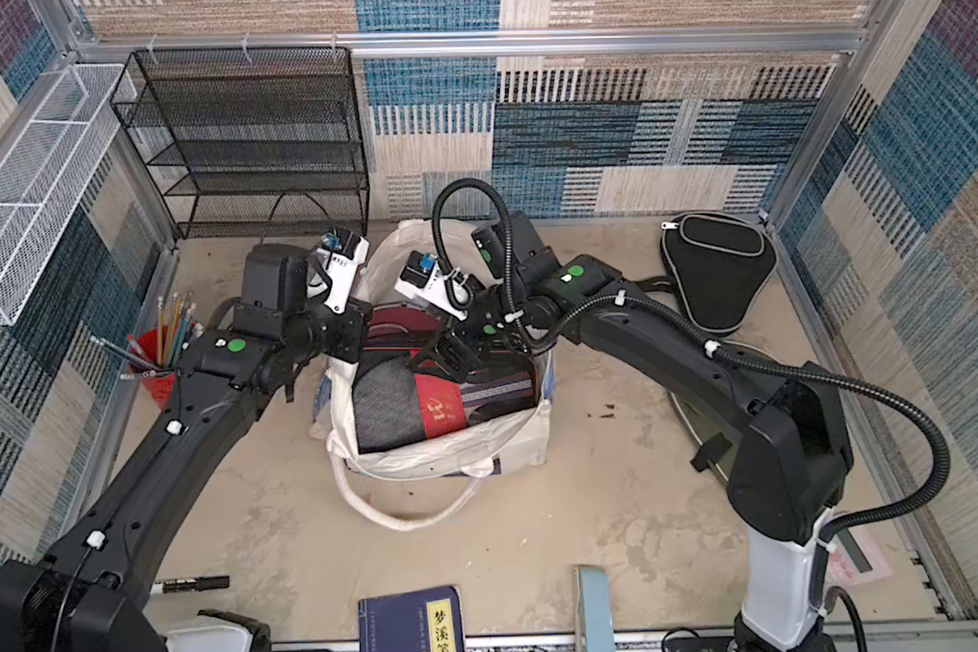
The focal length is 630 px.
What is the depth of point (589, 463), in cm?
93.0
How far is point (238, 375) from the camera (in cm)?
54.4
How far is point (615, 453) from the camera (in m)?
0.939
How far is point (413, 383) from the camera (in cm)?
86.2
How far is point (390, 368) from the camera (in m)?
0.865
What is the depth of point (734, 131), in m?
1.125
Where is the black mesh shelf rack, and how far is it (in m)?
(223, 138), 1.115 m
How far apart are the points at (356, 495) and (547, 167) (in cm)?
69.1
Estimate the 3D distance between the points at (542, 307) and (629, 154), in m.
0.648
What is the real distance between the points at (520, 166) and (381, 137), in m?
0.263
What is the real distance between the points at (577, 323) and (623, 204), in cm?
72.5
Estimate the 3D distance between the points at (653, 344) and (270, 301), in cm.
35.5
